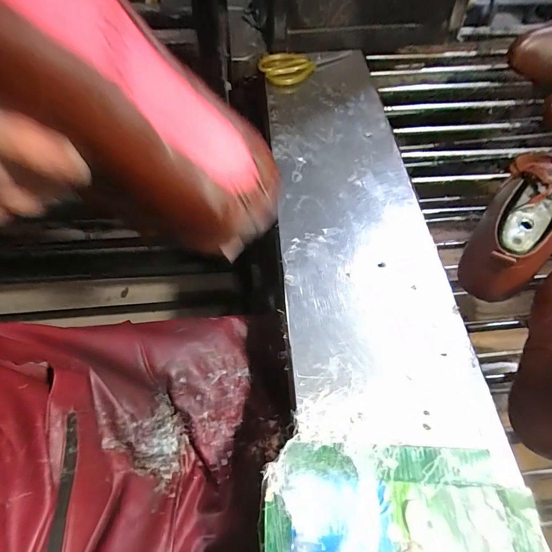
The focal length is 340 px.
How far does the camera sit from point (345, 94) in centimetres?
62.8

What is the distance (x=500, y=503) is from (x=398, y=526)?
0.095 meters

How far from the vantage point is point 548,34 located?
640 millimetres

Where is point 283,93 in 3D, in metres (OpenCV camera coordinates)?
(0.014, -0.338, 0.635)

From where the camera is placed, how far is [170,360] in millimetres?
452

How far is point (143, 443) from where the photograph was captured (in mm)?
438

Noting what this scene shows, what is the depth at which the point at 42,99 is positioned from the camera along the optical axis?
0.660ft

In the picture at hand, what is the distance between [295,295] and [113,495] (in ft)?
1.079

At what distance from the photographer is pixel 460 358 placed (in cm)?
38.7

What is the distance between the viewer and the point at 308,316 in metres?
0.427

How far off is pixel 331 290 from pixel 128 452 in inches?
13.03

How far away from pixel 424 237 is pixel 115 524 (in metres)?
0.522

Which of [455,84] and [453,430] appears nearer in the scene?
[453,430]

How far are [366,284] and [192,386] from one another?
266 mm

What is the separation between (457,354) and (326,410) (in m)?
0.164

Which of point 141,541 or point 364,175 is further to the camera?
point 364,175

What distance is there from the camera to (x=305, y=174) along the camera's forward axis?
54.3 centimetres

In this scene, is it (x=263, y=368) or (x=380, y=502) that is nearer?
(x=380, y=502)

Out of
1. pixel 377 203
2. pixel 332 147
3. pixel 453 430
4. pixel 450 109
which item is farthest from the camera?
pixel 450 109

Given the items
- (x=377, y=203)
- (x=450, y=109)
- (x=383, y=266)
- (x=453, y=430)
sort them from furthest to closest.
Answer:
1. (x=450, y=109)
2. (x=377, y=203)
3. (x=383, y=266)
4. (x=453, y=430)

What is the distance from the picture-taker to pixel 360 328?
1.358 ft

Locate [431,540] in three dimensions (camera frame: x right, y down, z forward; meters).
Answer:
(0.135, 0.230, 0.299)

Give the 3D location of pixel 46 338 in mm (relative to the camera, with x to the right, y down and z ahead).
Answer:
(-291, 80, 436)
